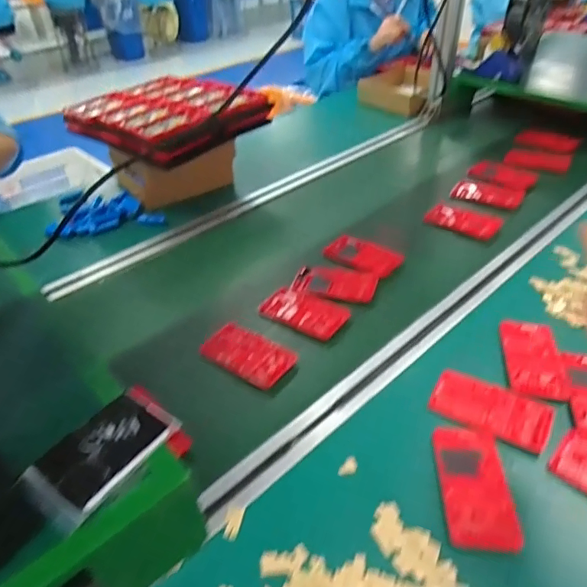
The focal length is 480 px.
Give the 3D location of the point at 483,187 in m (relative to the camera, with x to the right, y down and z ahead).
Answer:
(0.365, -0.204, 0.926)

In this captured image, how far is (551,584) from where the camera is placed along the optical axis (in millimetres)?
404

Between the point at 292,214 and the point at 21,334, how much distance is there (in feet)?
1.692

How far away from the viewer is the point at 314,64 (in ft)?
4.781

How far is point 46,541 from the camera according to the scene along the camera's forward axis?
338 mm

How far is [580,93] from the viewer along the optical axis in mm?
2057

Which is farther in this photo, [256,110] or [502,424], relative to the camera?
[256,110]

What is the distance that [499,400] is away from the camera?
539mm

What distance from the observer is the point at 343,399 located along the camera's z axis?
0.558m

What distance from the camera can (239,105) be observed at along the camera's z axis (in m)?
0.823

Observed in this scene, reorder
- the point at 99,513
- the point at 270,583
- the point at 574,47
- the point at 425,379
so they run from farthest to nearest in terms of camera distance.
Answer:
the point at 574,47
the point at 425,379
the point at 270,583
the point at 99,513

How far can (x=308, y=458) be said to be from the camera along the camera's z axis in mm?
501

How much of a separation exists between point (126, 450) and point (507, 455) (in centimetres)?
37.0

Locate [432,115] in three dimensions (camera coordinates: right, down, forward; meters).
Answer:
(0.341, -0.435, 1.177)

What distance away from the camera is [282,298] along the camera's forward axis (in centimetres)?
69.7

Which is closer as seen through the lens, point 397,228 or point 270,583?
point 270,583

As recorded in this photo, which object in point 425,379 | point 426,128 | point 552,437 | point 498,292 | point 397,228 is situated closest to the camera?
point 552,437

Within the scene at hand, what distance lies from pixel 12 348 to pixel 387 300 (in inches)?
18.36

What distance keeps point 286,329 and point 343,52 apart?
43.51 inches

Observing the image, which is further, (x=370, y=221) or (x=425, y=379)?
(x=370, y=221)

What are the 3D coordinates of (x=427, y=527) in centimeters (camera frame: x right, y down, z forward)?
(12.3, 21.4, 44.1)

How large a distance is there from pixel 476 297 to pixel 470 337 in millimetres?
81

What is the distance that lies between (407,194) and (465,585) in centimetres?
69.4
